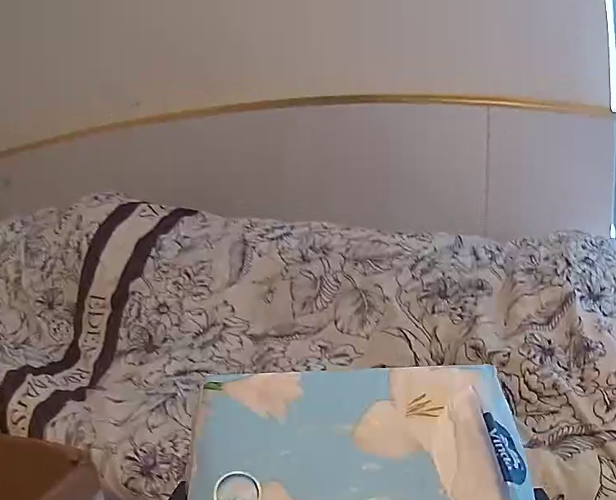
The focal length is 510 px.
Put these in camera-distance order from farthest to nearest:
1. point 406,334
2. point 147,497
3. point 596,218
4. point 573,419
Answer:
1. point 596,218
2. point 406,334
3. point 147,497
4. point 573,419

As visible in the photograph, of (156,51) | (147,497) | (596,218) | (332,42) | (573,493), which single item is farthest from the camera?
(156,51)

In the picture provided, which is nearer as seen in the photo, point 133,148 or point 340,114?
point 340,114

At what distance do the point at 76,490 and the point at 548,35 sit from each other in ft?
4.349

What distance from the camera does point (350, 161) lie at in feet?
4.224

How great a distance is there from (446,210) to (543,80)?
42.6 cm

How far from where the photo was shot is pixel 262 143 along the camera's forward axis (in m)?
1.348

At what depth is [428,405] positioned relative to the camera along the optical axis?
107mm

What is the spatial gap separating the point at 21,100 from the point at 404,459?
1949mm

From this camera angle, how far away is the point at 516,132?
1165mm

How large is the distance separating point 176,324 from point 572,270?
2.104ft

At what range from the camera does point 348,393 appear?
11.1cm

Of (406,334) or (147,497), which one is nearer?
(147,497)

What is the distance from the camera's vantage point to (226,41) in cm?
135.9

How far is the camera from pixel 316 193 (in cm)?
131.9

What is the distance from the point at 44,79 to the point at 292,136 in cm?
97.1

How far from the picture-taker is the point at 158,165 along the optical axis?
1.442 meters

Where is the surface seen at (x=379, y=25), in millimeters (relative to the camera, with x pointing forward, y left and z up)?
(1232, -168, 593)

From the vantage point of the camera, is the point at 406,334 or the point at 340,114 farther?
the point at 340,114

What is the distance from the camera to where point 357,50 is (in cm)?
125.7

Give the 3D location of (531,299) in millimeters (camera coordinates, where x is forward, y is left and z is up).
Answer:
(662, -311, -61)

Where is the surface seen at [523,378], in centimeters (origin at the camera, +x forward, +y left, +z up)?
(54.7, -25.3, -14.5)

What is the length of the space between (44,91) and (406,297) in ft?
4.913
